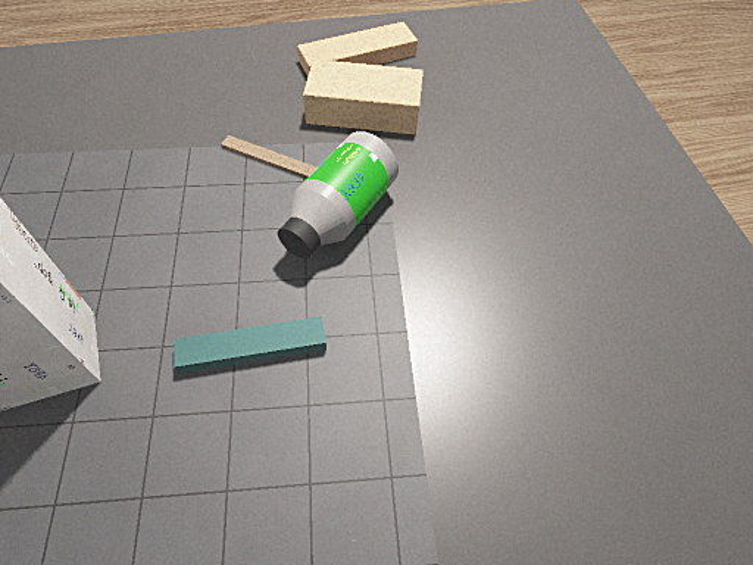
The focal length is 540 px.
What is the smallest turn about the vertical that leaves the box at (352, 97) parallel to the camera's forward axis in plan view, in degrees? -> 87
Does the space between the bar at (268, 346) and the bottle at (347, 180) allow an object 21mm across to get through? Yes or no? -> Yes.
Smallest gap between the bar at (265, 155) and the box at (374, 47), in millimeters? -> 106
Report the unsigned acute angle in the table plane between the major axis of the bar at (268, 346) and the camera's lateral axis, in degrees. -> 11
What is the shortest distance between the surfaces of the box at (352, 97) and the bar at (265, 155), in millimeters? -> 49
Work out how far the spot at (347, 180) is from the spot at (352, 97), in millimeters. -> 117
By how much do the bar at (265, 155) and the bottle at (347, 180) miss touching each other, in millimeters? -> 8
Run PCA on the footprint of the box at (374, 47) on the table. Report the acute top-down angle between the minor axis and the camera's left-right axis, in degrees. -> 64
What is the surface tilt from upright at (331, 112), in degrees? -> 0
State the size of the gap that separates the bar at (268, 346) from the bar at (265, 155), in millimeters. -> 133
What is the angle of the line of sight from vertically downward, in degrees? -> 33
